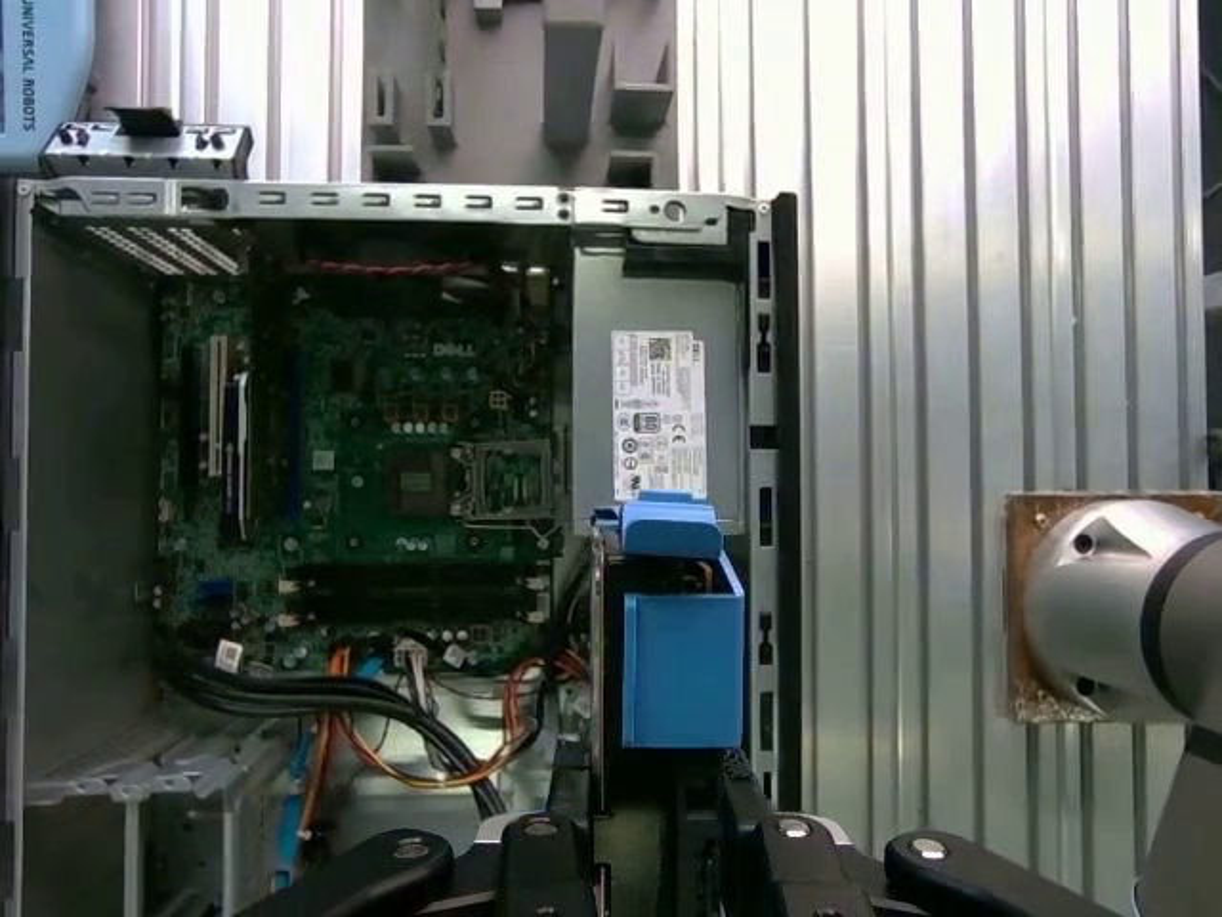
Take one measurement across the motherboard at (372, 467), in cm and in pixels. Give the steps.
Actual size ≈ 24.3 cm
Opposite edges: (160, 465), (554, 469)
Apparent size = √((554 - 160)² + (469 - 465)²) = 394 px
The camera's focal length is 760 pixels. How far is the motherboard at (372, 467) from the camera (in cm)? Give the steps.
Distance = focal length · actual size / apparent size = 760 · 24.3 / 394 = 46.9 cm
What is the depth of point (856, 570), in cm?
51.4
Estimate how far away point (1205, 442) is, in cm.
53.7
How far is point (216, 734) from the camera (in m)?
0.40
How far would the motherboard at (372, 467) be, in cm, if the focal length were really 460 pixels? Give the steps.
Distance = focal length · actual size / apparent size = 460 · 24.3 / 394 = 28.4 cm
